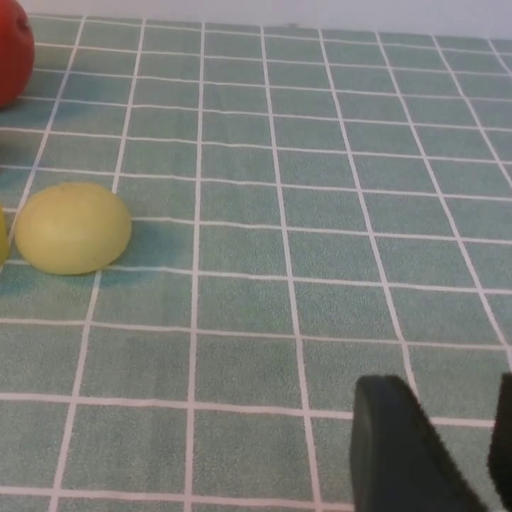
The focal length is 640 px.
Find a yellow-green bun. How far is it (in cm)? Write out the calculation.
Position in the image: (72, 230)
Endpoints: (15, 228), (131, 228)
Span in pixels = 131 − 15 = 116 px
Real span ≈ 5.5 cm
Distance = focal length × real span ÷ span in pixels = 640 × 5.5 ÷ 116 = 30.3 cm
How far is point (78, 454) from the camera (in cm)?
24.9
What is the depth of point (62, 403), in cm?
26.5
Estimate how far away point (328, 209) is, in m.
0.375
